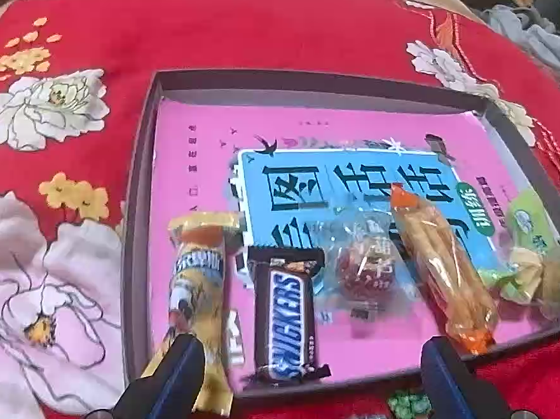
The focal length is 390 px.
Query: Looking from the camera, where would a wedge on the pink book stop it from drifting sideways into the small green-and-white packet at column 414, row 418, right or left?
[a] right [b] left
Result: a
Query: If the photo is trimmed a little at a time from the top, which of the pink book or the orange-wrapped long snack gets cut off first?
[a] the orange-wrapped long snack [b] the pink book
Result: b
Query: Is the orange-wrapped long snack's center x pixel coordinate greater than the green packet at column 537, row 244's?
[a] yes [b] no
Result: b
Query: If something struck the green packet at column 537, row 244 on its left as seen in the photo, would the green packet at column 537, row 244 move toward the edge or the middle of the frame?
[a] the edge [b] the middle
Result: a
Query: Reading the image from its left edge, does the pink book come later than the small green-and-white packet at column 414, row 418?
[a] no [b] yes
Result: a
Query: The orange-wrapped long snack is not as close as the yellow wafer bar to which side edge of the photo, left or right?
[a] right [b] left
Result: b
